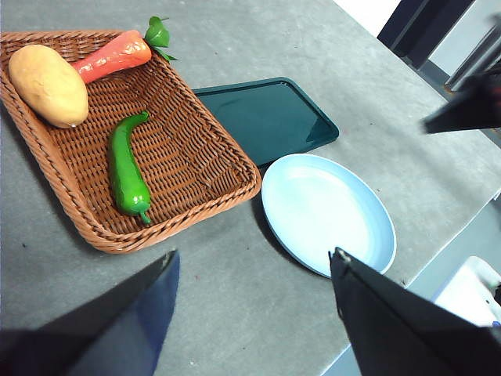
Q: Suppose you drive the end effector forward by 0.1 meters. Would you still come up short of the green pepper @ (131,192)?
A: Yes
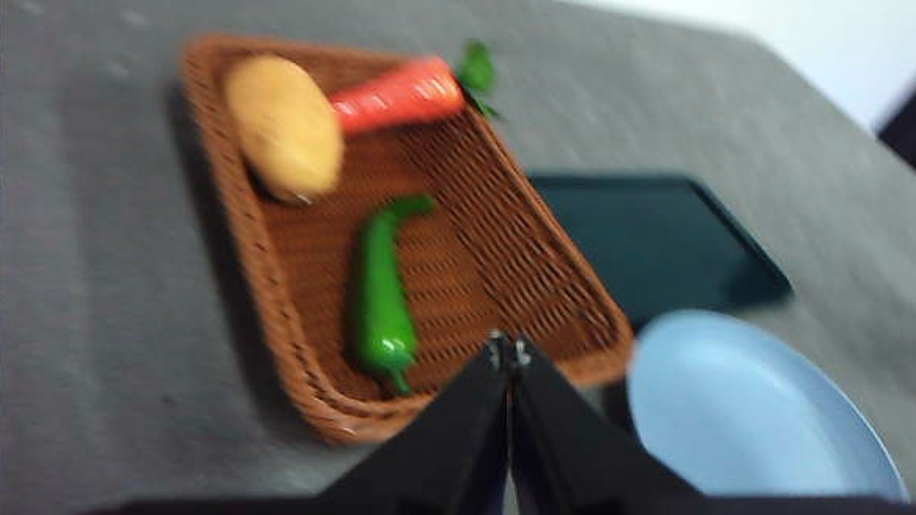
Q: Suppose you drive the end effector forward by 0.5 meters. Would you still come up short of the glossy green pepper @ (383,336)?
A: No
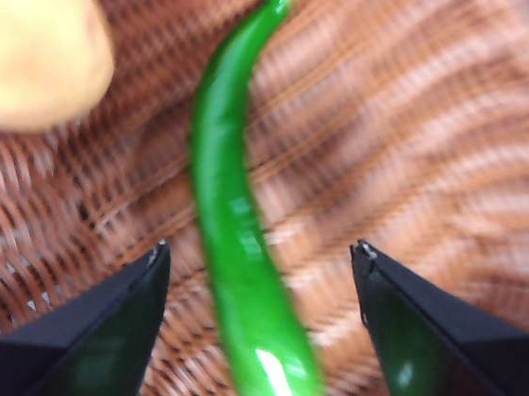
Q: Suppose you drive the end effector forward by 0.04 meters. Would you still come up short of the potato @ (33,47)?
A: No
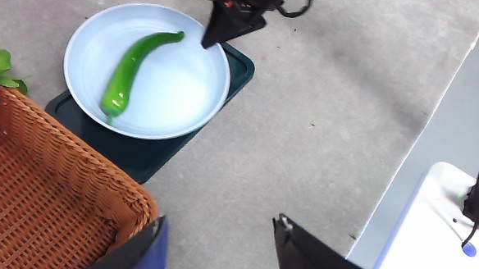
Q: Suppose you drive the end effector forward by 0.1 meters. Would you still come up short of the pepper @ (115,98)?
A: Yes
